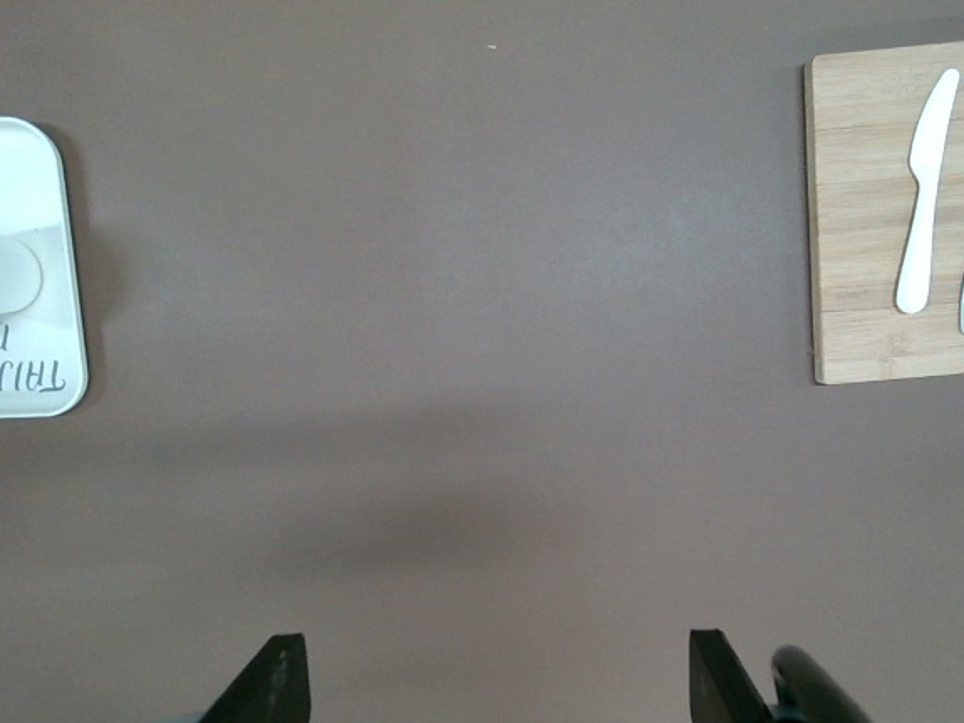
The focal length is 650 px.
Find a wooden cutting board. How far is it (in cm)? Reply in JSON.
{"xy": [865, 99], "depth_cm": 46.5}
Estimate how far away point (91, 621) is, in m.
0.530
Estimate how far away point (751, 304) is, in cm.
49.9
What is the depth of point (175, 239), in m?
0.489
